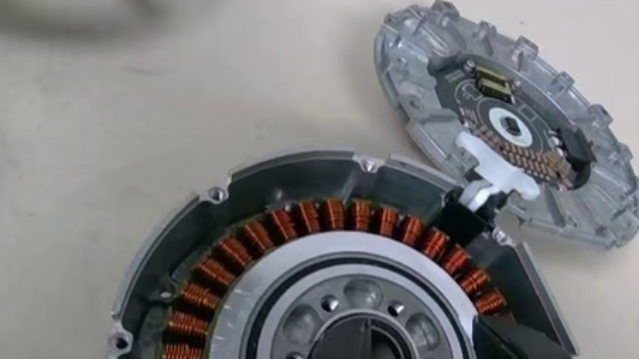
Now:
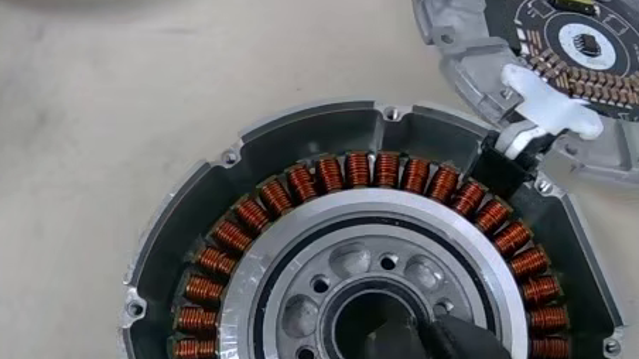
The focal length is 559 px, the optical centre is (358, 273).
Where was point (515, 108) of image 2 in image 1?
[474, 168]
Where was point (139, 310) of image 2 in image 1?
[122, 344]
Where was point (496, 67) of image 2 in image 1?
[451, 133]
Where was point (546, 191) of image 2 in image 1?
[501, 240]
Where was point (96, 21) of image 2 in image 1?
[47, 50]
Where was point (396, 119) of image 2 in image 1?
[371, 170]
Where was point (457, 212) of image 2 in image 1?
[426, 256]
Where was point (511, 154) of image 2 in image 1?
[473, 207]
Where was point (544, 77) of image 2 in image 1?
[488, 146]
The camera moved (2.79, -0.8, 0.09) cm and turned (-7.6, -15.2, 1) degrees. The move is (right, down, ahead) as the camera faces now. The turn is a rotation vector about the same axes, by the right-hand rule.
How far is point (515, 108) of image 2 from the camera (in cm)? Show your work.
In image 1: (474, 168)
Lens distortion: small
Corrected for the turn = (474, 168) rotated by (7.6, 15.2, -1) degrees = (647, 70)
Parallax in x = 647 - 515 = 132 px
Pixels from centre = 647 - 358 = 289 px
Depth = (focal length * move right - pixels from centre * move ahead) / parallax = (559 * 2.79 - 289 * 0.09) / 132 = (1559.61 - 26.01) / 132 = 1533.6 / 132 = 11.6 cm
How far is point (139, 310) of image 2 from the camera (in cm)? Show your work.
In image 1: (122, 344)
Lens distortion: small
Corrected for the turn = (122, 344) rotated by (7.6, 15.2, -1) degrees = (284, 269)
Parallax in x = 284 - 139 = 145 px
Pixels from centre = 284 - 358 = -74 px
Depth = (focal length * move right - pixels from centre * move ahead) / parallax = (559 * 2.79 - (-74) * 0.09) / 145 = (1559.61 - (-6.66)) / 145 = 1566.27 / 145 = 10.8 cm
